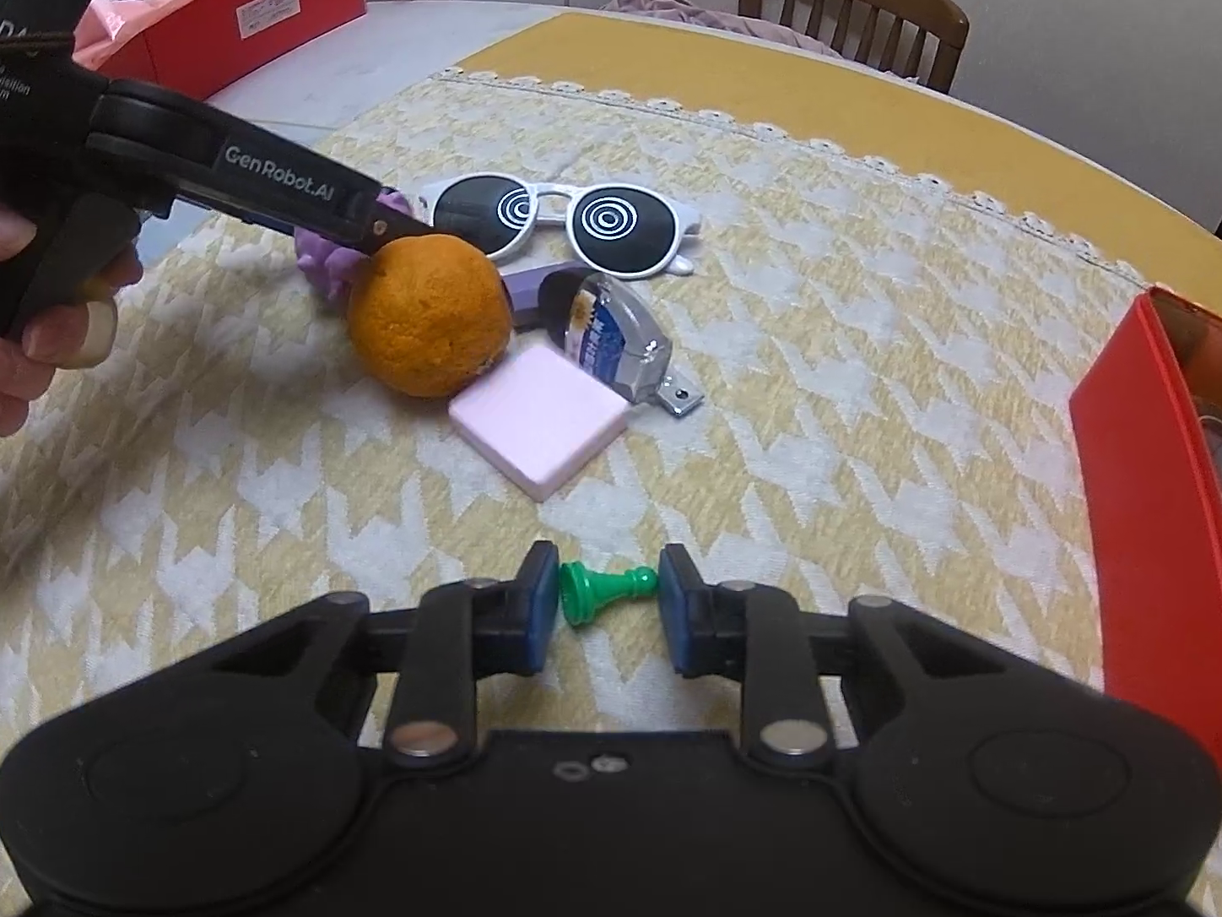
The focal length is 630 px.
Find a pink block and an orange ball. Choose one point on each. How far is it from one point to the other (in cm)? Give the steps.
Pink block: pixel (538, 415), depth ≈ 19.2 cm
Orange ball: pixel (429, 312), depth ≈ 18.1 cm
Offset across the image ≈ 4.4 cm
Depth offset = 19.2 − 18.1 = 1.1 cm
Distance = √(offset across the image² + depth offset²) = √(4.4² + 1.1²) = 4.5 cm
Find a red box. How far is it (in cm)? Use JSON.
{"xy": [204, 46], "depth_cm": 41.9}
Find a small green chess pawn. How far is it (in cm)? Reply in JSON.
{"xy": [584, 591], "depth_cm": 15.5}
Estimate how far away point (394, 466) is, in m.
0.20
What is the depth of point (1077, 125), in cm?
84.3
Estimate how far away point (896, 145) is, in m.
0.35
